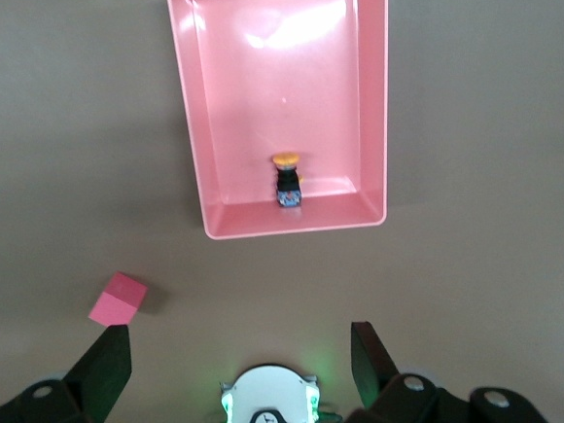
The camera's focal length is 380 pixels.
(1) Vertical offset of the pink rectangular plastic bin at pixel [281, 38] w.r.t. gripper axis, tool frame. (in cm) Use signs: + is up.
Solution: 22.5
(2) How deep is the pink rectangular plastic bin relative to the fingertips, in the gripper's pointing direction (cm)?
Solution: 37.4
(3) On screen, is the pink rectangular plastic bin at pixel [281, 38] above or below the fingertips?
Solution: above
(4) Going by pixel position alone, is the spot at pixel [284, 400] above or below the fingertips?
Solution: below
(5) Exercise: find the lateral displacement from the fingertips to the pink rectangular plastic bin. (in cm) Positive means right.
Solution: 3.6
